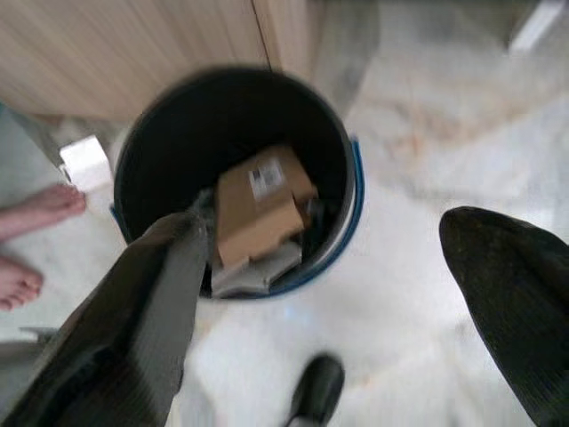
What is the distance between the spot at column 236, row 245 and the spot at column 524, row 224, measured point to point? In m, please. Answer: About 0.366 m.
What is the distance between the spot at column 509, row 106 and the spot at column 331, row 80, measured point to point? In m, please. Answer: About 0.351 m.
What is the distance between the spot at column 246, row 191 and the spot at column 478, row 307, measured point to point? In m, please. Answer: About 0.433 m.
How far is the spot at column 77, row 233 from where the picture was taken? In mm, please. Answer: About 771 mm.
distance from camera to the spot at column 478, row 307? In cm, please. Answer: About 8.6 cm.
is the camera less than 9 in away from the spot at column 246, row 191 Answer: No.
